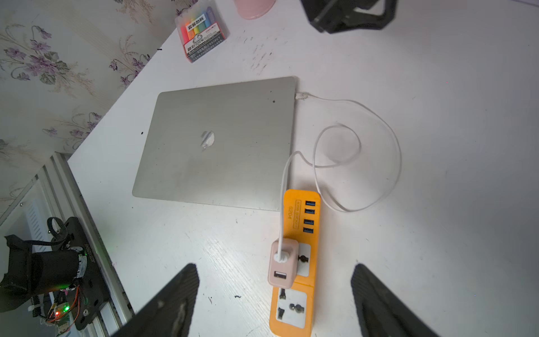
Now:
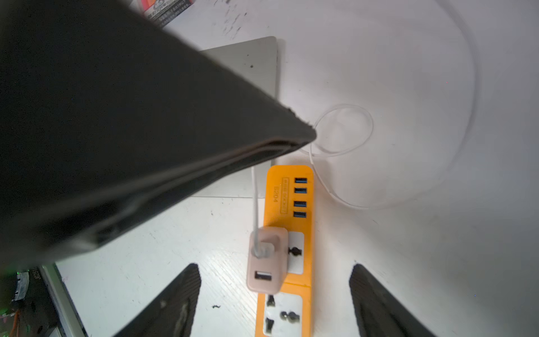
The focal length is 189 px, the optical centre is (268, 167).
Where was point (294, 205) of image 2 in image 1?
[304, 222]
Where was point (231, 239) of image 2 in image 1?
[251, 243]
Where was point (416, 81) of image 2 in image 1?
[410, 126]
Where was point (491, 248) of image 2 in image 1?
[459, 269]
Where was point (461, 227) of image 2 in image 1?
[437, 250]
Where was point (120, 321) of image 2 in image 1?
hidden
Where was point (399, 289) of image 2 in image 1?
hidden
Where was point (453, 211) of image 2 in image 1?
[431, 237]
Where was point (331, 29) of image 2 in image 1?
[343, 74]
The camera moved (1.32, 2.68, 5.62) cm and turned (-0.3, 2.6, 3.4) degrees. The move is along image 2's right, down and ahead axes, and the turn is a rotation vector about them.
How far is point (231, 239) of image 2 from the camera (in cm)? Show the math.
Same point in image 1: (251, 243)
Lens distortion: small, but non-square pixels can throw off triangulation
Estimated depth ≈ 23.1 cm
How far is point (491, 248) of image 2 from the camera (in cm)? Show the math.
Same point in image 1: (459, 269)
Lens distortion: small, but non-square pixels can throw off triangulation
Estimated depth ≈ 17.3 cm
